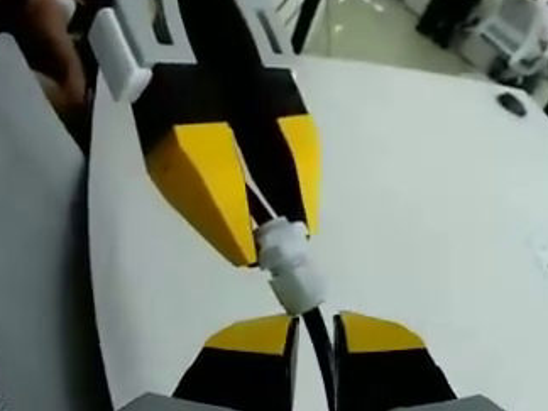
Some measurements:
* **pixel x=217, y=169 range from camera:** 11 centimetres
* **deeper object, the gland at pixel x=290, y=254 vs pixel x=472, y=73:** pixel x=472, y=73
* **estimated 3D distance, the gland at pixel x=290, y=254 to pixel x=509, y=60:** 297 centimetres
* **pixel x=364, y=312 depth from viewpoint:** 34 centimetres
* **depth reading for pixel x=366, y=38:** 267 centimetres
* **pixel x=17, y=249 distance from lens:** 23 centimetres
